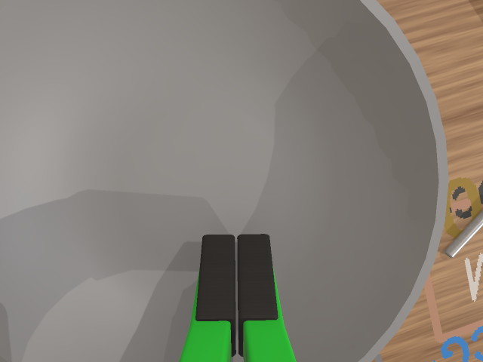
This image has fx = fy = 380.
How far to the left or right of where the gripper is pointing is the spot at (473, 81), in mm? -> That's 86mm to the right.
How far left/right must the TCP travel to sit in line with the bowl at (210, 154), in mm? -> About 8mm to the left, I think.
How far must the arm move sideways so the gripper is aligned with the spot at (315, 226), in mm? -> Close to 27mm to the right.
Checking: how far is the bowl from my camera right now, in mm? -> It's roughly 124mm from the lens.
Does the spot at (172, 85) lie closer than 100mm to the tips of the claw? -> Yes.
